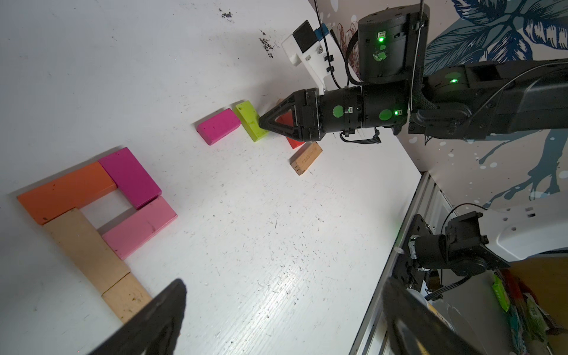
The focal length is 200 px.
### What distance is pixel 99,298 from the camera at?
It's roughly 18.3 cm from the lens.

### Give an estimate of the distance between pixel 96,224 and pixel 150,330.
Around 18.8 cm, point to point.

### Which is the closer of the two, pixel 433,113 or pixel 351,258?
Pixel 433,113, it seems.

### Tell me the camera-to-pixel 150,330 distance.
The camera is 7.1 cm from pixel 150,330.

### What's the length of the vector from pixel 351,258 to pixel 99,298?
Best guess: 34.1 cm.

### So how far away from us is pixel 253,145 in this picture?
I'd say 32.6 cm.

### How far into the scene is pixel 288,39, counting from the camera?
That's 27.7 cm.

